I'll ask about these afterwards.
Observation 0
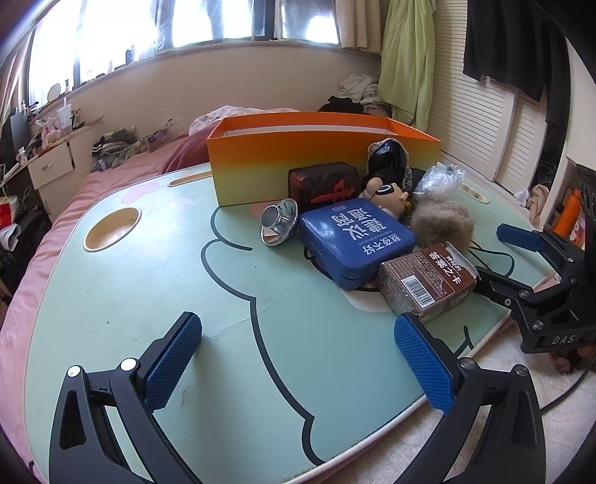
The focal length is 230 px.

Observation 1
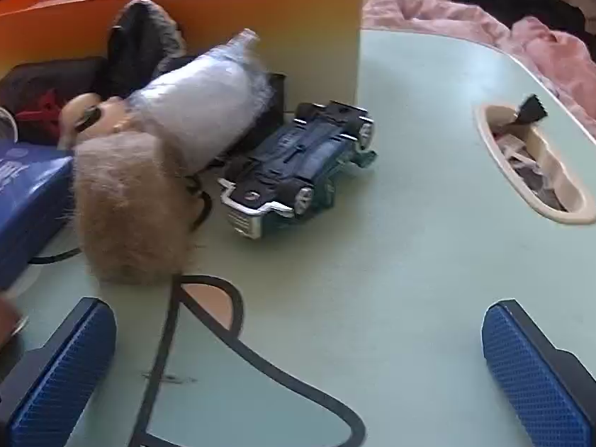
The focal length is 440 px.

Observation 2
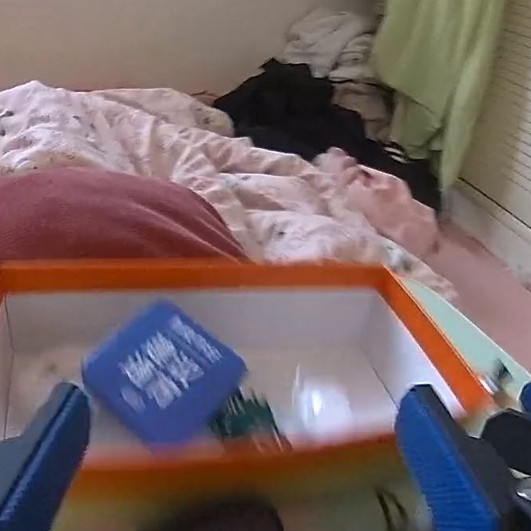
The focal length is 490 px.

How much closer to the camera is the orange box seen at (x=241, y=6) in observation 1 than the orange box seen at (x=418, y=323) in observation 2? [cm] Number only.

8.9

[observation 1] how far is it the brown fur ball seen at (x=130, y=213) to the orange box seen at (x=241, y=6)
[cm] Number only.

11.7

